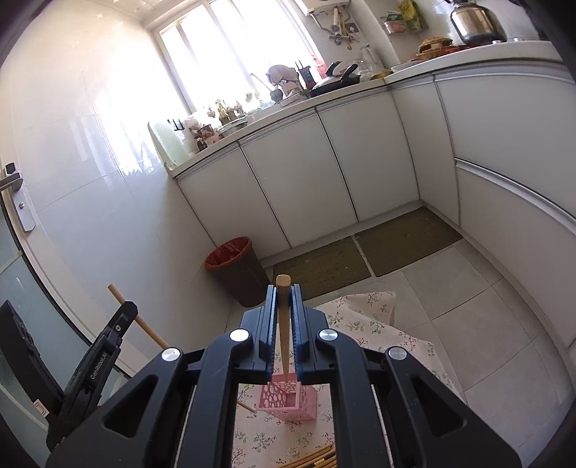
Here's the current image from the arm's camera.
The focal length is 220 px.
Who's closer to the camera, pixel (402,231) or pixel (416,300)?
A. pixel (402,231)
B. pixel (416,300)
Answer: B
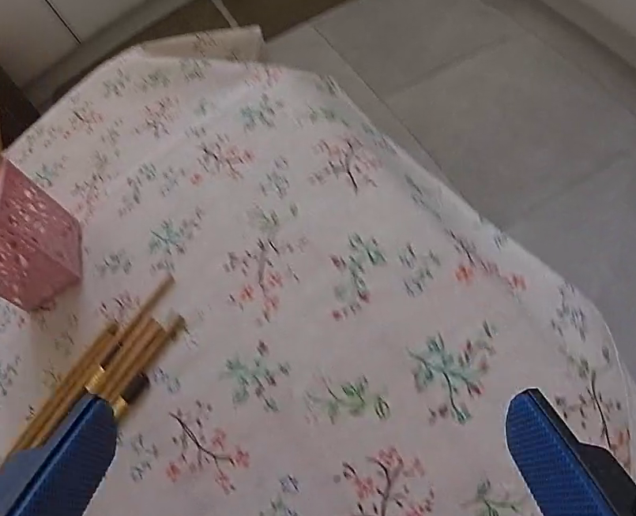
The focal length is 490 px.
Who's closer to the camera, pixel (196,172) or pixel (585,125)?
A. pixel (585,125)
B. pixel (196,172)
Answer: B
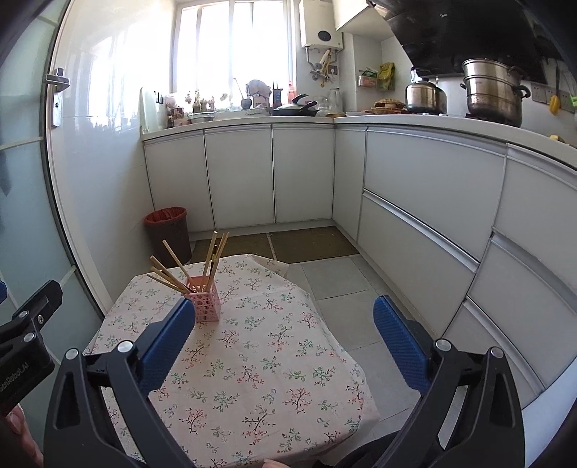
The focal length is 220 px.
Who's closer to the camera, pixel (204,310) or pixel (132,223)?
A. pixel (204,310)
B. pixel (132,223)
Answer: A
